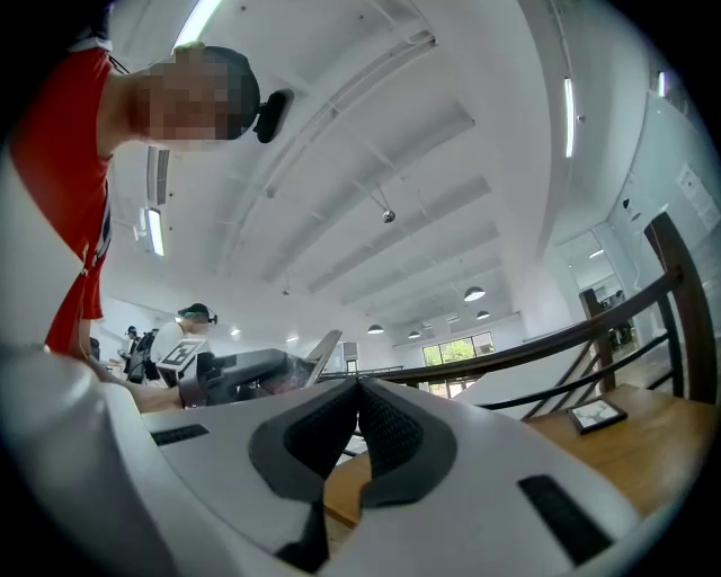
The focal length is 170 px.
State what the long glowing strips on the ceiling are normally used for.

They are normally used to light up a room.

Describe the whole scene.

A wide fisheye view shows a bright indoor space with a white ceiling, strip lights and hanging lamps. A person in a red top and a dark cap leans in on the left, with other people further back, while a gripper with dark jaws fills the foreground. On the right, a dark curved railing runs beside a brown wooden surface with a flat, dark-edged object lying on it.

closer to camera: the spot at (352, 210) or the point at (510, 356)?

The point at (510, 356)

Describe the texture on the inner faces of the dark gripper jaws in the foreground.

A bumpy, textured grid pattern

